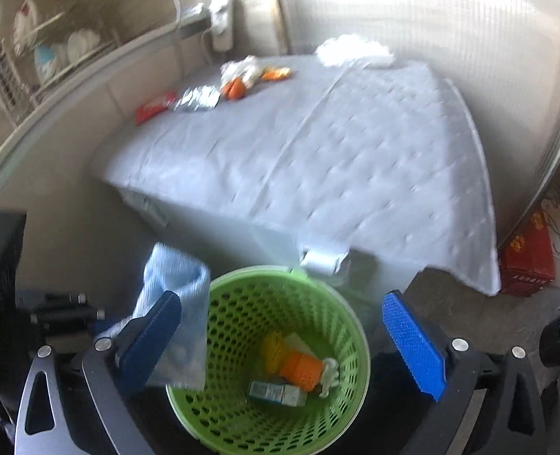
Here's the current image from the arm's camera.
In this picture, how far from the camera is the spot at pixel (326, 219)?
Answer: 170 mm.
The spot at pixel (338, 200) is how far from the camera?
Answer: 175 mm.
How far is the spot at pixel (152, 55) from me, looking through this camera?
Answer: 393 mm.
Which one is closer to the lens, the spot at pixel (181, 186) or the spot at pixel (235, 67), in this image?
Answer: The spot at pixel (181, 186).
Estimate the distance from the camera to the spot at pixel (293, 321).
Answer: 465 mm.
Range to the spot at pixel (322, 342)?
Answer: 468 mm.
